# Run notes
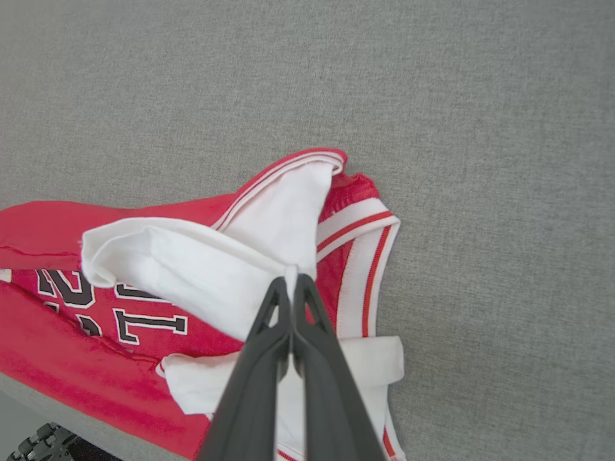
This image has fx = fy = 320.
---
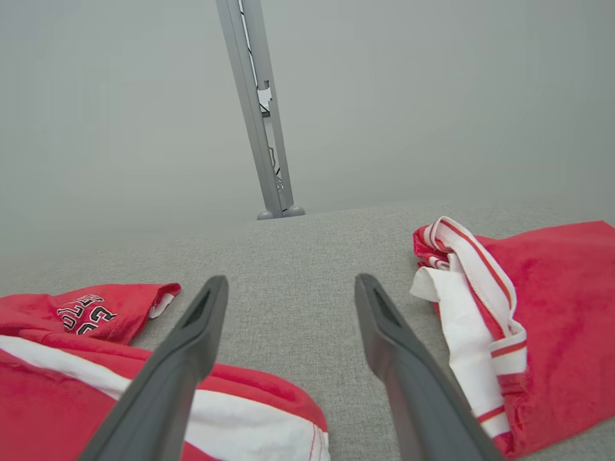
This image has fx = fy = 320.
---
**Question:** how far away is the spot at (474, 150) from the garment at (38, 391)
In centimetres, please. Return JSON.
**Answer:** {"estimate_cm": 76.4}

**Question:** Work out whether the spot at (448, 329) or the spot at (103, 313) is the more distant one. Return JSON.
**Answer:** {"estimate": "spot at (103, 313)"}

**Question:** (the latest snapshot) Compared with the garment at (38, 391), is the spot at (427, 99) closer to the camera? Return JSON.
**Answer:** {"estimate": false}

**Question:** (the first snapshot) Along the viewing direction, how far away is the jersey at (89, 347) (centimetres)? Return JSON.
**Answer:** {"estimate_cm": 22.0}

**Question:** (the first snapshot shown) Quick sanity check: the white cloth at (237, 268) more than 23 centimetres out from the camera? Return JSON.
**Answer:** {"estimate": false}

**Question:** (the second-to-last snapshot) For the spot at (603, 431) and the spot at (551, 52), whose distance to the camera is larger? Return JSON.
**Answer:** {"estimate": "spot at (551, 52)"}

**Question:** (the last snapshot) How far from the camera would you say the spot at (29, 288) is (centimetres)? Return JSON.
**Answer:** {"estimate_cm": 36.2}

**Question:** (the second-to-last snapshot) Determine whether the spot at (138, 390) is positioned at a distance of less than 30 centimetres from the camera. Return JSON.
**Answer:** {"estimate": true}

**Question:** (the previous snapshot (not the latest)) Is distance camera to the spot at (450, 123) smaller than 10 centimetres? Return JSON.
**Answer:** {"estimate": false}

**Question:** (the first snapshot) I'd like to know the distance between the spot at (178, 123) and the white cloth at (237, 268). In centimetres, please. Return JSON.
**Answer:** {"estimate_cm": 16.5}

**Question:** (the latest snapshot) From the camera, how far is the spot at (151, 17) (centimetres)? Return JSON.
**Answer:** {"estimate_cm": 52.7}

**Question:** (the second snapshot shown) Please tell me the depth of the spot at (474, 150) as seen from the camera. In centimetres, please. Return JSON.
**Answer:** {"estimate_cm": 67.8}

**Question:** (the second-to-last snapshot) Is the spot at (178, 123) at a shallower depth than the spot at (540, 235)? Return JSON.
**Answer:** {"estimate": false}

